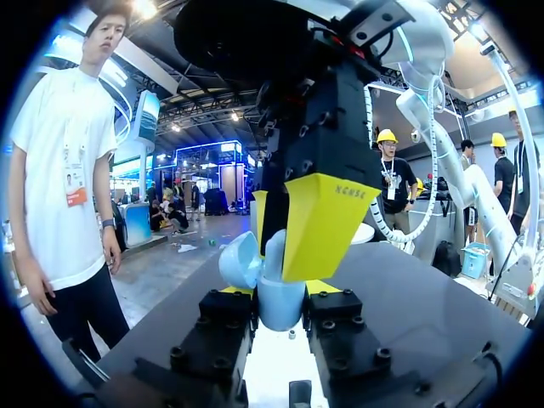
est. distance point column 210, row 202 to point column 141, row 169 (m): 2.65
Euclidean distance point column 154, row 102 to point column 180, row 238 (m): 2.78
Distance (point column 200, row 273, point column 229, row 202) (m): 5.23
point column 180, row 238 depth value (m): 3.19
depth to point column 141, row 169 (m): 2.62
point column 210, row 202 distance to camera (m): 5.15
